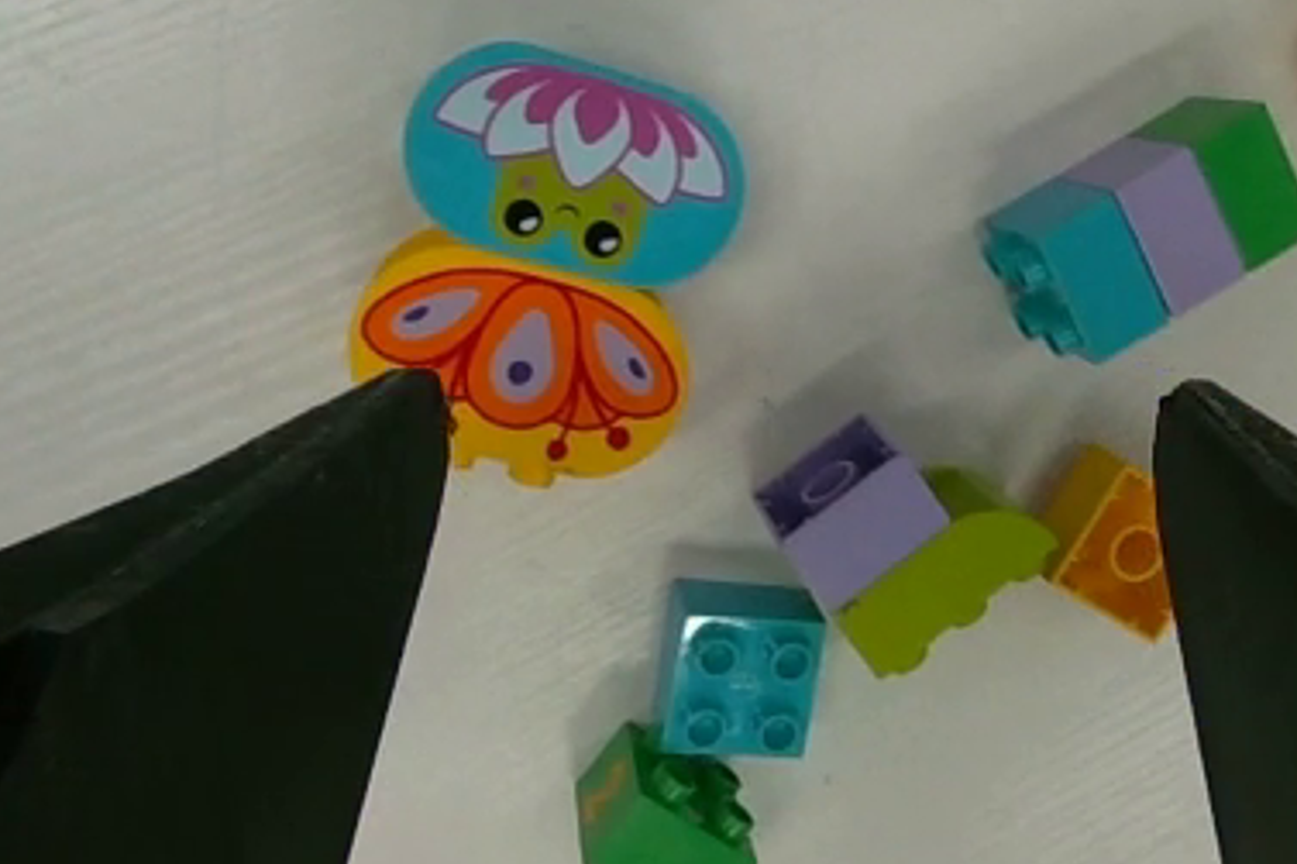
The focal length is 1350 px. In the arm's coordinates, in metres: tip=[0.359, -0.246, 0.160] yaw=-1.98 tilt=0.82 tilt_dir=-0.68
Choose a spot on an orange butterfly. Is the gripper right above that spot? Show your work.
Orange butterfly: pixel (545, 352)
Spot straight below the gripper: (651, 287)
Gap right in the picture ≈ -0.020 m
Gap up in the picture ≈ -0.012 m
Picture right, in the arm's axes = (cos(yaw), sin(yaw)) = (cos(-1.98), sin(-1.98)) = (-0.398, -0.917)
Picture up, in the arm's axes = (-sin(yaw), cos(yaw)) = (0.917, -0.398)
Move = gap right × picture right + gap up × picture up = -0.020 × (-0.398, -0.917) + (-0.012) × (0.917, -0.398) = (-0.003, 0.023) m
Target = tip + move = (0.359, -0.246) + (-0.003, 0.023) = (0.356, -0.223) m
Length of the move = √((-0.003)² + 0.023²) = 0.023 m
Lined up (within 0.02 m)? 0.023 ≥ 0.02, so no
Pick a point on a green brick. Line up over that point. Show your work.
Green brick: pixel (1233, 135)
Spot straight below the gripper: (651, 287)
Gap right in the picture ≈ 0.120 m
Gap up in the picture ≈ 0.028 m
Picture right, in the arm's axes = (cos(yaw), sin(yaw)) = (cos(-1.98), sin(-1.98)) = (-0.398, -0.917)
Picture up, in the arm's axes = (-sin(yaw), cos(yaw)) = (0.917, -0.398)
Move = gap right × picture right + gap up × picture up = 0.120 × (-0.398, -0.917) + 0.028 × (0.917, -0.398) = (-0.022, -0.121) m
Target = tip + move = (0.359, -0.246) + (-0.022, -0.121) = (0.337, -0.367) m
Length of the move = √((-0.022)² + (-0.121)²) = 0.123 m
Lined up to begin with (within 0.02 m)? 0.123 ≥ 0.02, so no
